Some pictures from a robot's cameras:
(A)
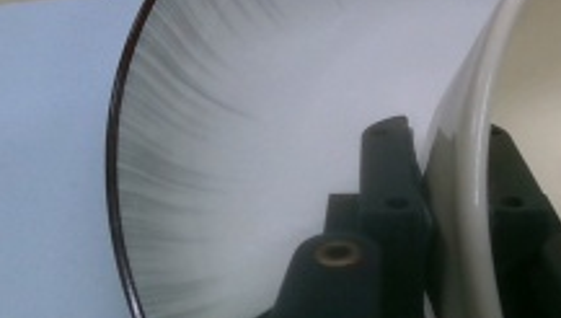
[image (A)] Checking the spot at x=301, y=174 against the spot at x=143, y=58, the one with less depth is the spot at x=143, y=58.
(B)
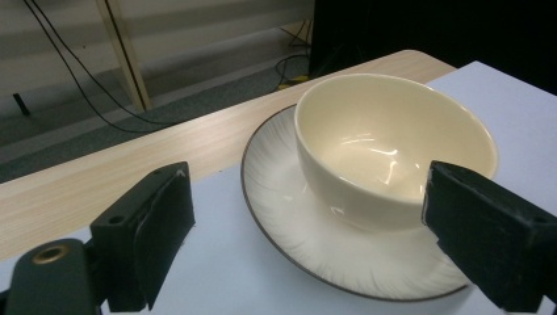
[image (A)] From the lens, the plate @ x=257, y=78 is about 14 cm away.
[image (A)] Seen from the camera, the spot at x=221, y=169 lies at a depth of 13 cm.
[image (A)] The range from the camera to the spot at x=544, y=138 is 13 cm.
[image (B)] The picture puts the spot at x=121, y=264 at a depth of 6 cm.
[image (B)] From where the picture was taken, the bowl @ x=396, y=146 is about 23 cm away.
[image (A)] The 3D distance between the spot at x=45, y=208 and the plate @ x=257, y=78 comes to 6 cm.
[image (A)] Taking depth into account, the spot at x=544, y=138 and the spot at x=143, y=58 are 9 cm apart.
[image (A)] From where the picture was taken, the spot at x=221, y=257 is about 12 cm away.
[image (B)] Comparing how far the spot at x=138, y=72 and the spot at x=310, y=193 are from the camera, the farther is the spot at x=138, y=72.
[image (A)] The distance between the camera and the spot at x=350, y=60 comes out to 15 cm.
